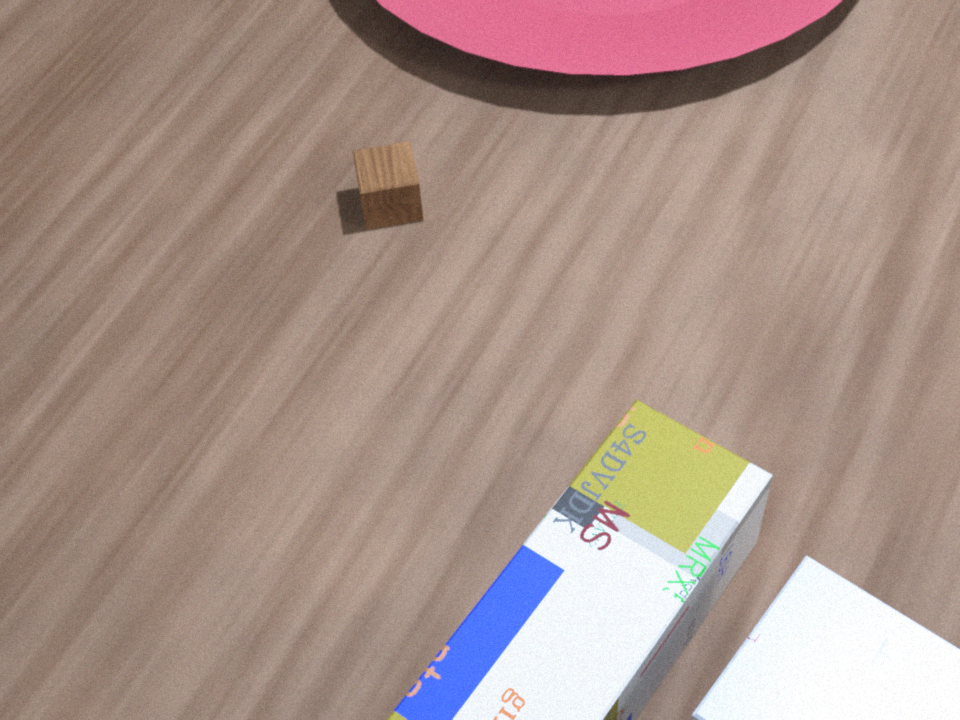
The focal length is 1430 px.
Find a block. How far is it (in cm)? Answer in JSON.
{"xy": [388, 185], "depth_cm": 48.1}
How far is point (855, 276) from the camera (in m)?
0.48
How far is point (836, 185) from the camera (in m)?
0.50
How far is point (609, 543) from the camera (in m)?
0.38
